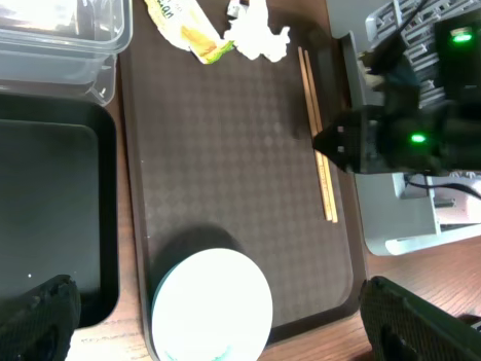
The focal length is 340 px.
Please find the distance between the black tray at <224, 184> and the gripper's fingertips. In cm, please. A rough figure will do. Format: JSON Answer: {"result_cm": 28}
